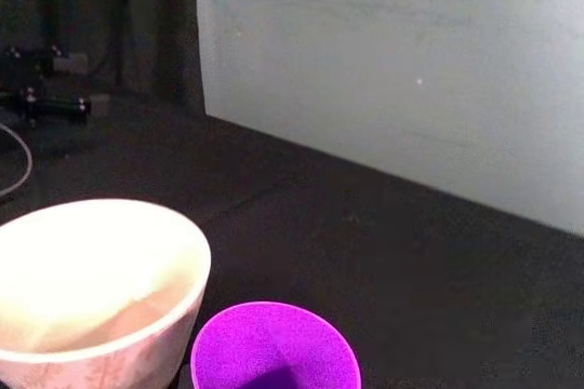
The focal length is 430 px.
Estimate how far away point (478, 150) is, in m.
0.694
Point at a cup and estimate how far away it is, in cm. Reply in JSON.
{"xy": [275, 380], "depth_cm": 16.9}
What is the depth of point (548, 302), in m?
0.320
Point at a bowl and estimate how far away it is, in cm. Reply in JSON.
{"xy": [75, 303], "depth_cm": 27.9}
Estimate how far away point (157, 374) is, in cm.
20.8
